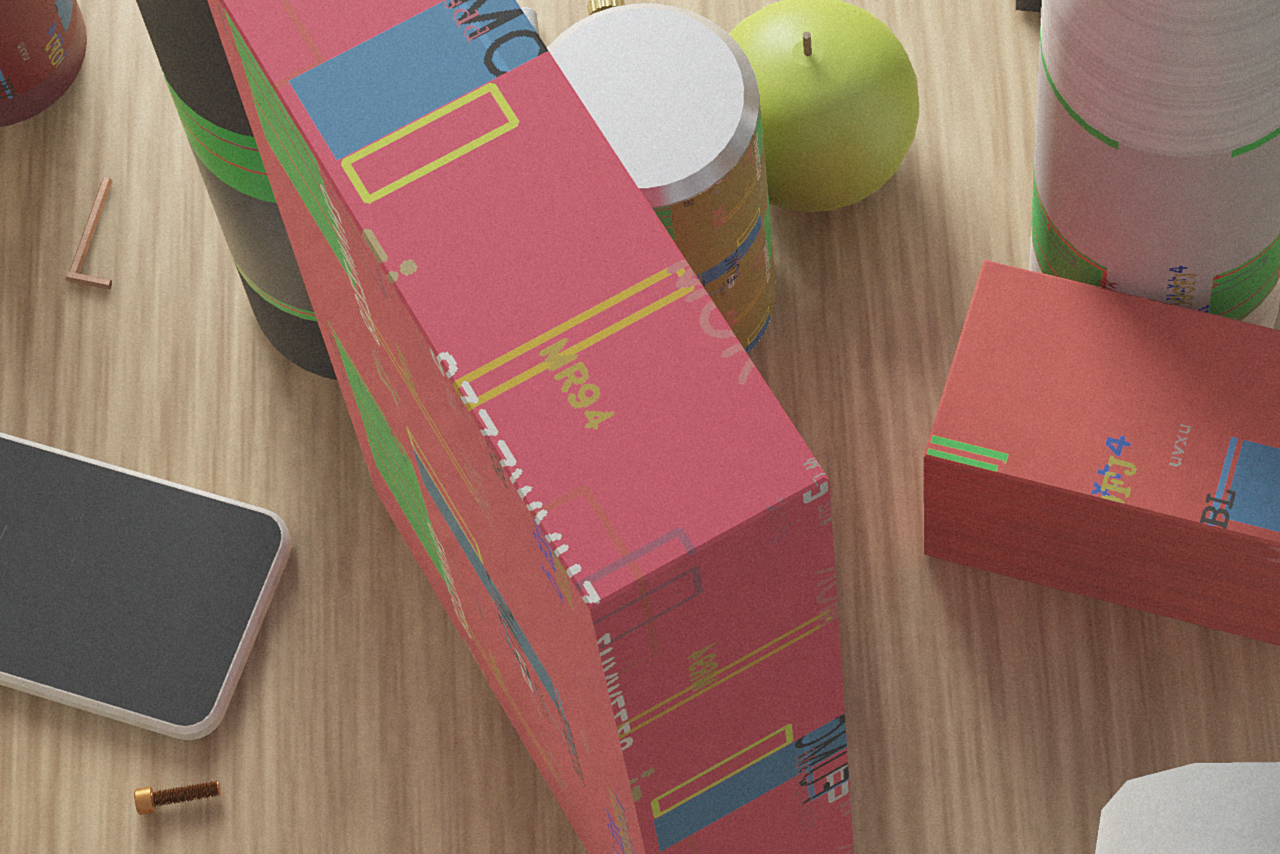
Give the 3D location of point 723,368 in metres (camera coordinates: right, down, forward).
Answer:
(0.018, -0.012, 0.769)

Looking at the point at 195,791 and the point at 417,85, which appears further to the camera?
the point at 195,791

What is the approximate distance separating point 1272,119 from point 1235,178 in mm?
25

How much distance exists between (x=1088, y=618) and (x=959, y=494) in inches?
2.58

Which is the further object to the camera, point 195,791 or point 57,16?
point 57,16

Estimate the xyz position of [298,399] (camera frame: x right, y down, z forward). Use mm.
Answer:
(-105, -8, 1110)

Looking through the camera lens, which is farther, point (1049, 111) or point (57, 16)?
point (57, 16)

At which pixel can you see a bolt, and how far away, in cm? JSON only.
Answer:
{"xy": [173, 795], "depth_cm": 105.1}

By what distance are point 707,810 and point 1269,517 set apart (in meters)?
0.20

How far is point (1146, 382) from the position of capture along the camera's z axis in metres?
1.01

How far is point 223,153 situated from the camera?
0.99 metres

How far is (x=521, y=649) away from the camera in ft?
3.02

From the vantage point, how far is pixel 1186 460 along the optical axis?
3.285ft

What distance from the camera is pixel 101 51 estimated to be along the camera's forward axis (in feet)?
3.83

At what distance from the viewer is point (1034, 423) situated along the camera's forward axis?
3.312ft

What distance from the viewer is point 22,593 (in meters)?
1.08

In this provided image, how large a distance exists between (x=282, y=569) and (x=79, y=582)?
0.199 feet

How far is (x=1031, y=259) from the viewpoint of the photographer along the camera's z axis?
1080mm
